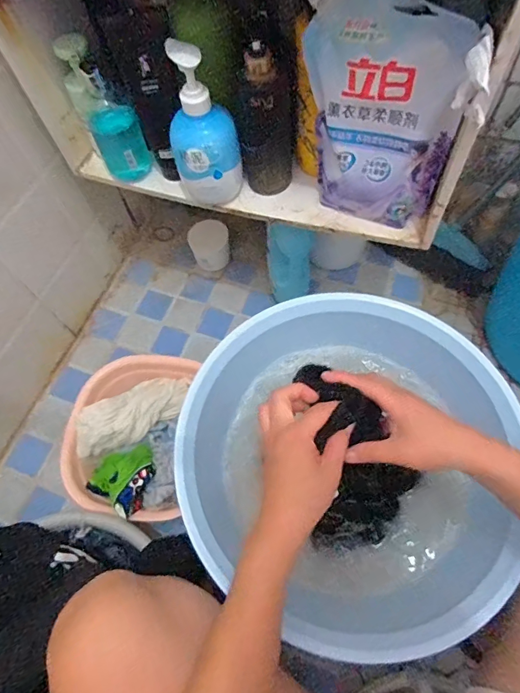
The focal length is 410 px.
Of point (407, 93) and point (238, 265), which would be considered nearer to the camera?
point (407, 93)

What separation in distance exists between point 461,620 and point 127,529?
1.461ft

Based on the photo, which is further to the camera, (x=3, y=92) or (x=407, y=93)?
(x=3, y=92)

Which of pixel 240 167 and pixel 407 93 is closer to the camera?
pixel 407 93

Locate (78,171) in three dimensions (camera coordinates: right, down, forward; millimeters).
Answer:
(-292, -282, 661)

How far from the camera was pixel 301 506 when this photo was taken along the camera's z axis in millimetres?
346

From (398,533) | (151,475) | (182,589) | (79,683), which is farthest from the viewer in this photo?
(151,475)

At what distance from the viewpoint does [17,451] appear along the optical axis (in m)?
0.78

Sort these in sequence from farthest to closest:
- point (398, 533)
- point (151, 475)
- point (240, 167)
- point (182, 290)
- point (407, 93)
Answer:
point (182, 290) > point (151, 475) > point (240, 167) > point (398, 533) > point (407, 93)

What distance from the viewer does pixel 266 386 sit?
1.966ft

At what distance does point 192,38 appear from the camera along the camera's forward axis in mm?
473

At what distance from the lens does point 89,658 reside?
0.31 m

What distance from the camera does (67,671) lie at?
0.31 metres

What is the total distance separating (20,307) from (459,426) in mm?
733

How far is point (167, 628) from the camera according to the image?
33.7cm

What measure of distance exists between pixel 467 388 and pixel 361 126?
34.3 centimetres

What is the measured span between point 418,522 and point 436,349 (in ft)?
0.72

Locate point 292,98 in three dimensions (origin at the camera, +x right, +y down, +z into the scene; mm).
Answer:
(42, -318, 523)

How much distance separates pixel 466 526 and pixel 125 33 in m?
0.71

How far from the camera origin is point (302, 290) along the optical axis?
0.91 metres

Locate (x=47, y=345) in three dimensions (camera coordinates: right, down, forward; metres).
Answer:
(-0.425, -0.002, 0.825)

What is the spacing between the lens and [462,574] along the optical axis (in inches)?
18.94

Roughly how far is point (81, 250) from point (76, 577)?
58.3 centimetres
